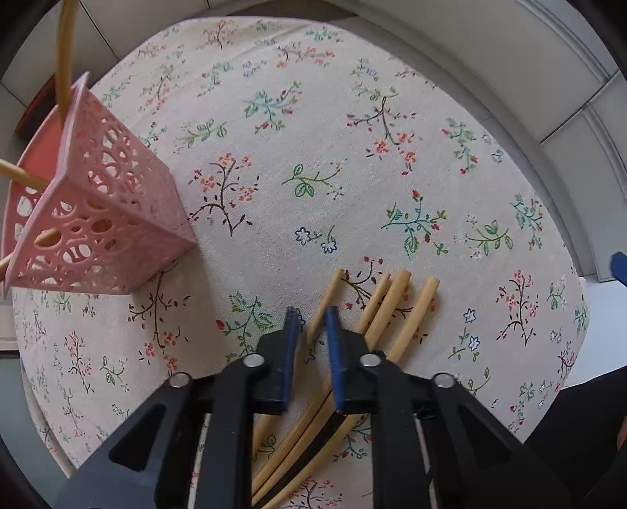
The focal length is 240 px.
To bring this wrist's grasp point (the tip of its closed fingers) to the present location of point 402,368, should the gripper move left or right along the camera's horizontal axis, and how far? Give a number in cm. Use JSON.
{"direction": "right", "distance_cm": 5.0}

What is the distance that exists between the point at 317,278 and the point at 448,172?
113 millimetres

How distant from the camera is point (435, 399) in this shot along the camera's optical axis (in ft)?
0.198

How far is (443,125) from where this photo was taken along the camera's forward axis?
14.6 centimetres

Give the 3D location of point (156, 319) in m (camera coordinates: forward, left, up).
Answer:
(0.125, 0.099, -0.040)

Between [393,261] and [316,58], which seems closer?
[393,261]

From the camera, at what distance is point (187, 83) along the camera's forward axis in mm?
158

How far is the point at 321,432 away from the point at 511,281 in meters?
0.156

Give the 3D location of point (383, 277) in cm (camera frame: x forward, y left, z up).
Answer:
(12.5, -3.7, -1.1)

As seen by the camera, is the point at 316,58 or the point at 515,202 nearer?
the point at 515,202

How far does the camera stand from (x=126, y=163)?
0.257 feet

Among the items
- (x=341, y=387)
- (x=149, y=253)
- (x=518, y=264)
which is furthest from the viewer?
(x=518, y=264)

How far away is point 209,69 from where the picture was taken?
161 mm

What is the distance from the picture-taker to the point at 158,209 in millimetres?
98

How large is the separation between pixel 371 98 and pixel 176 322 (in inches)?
8.01

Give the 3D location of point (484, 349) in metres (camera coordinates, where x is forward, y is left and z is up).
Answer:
(0.118, -0.110, -0.060)

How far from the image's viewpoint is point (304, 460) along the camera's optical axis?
0.106m

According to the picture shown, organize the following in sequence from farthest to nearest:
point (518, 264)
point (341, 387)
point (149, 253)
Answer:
point (518, 264)
point (149, 253)
point (341, 387)

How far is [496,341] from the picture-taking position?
0.119m

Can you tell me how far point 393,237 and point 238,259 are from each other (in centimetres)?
8.8

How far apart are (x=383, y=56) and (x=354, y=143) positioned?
12.2 centimetres

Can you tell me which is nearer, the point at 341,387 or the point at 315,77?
the point at 341,387

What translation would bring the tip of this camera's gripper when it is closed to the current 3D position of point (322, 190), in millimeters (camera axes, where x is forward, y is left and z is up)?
(6, -5, 73)

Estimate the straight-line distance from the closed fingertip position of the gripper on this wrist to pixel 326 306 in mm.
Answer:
13

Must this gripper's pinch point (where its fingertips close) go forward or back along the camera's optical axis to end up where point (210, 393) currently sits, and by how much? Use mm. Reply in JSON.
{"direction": "back", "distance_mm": 63}

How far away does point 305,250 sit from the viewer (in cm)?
13.1
